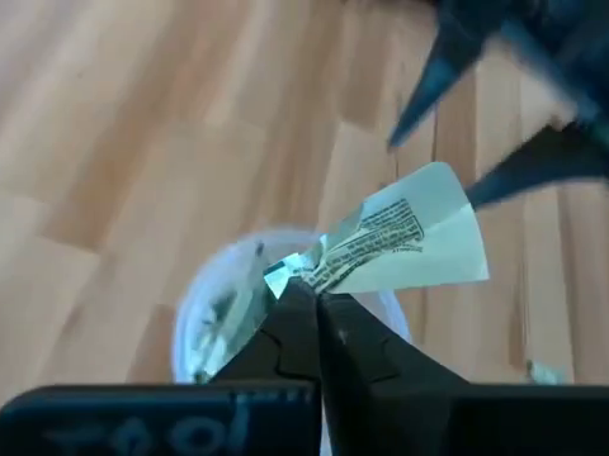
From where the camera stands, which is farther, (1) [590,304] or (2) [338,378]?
(1) [590,304]

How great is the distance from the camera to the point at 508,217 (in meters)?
0.369

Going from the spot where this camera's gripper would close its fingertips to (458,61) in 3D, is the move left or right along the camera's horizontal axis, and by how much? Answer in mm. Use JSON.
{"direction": "right", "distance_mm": 74}

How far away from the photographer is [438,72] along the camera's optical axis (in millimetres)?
219

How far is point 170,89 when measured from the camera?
0.319 m

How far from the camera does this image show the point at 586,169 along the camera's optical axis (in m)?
0.213

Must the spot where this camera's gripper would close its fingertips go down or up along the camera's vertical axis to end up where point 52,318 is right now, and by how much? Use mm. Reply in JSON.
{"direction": "down", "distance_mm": 32}

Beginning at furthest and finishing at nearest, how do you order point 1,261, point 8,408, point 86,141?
point 86,141 > point 1,261 > point 8,408

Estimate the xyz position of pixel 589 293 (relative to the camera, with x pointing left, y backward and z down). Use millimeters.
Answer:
(-242, -360, 56)

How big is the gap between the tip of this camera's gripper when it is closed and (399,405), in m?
0.058

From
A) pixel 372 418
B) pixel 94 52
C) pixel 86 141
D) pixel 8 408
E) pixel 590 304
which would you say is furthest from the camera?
pixel 590 304

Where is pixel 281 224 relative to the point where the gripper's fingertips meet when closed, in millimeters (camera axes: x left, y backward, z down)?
(21, -188, -23)

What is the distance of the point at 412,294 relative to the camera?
30.7cm

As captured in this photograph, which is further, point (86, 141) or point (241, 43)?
point (241, 43)

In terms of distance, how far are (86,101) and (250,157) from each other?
12.6cm

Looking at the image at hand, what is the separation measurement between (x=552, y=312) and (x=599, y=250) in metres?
0.096

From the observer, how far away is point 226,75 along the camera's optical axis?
34.2 centimetres

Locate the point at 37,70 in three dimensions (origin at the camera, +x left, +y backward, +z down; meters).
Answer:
(0.197, -0.290, -0.117)

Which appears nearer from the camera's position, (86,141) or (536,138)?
(536,138)

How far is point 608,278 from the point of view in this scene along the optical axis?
0.374 meters

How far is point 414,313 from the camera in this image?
0.985 feet

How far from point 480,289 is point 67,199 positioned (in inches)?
12.06

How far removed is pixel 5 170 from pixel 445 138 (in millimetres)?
354

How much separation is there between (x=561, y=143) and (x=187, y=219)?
8.82 inches

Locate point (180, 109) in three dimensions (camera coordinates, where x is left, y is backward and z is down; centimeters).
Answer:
(9.6, -31.4, -9.2)

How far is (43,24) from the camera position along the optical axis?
0.308m

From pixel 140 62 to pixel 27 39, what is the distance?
83 millimetres
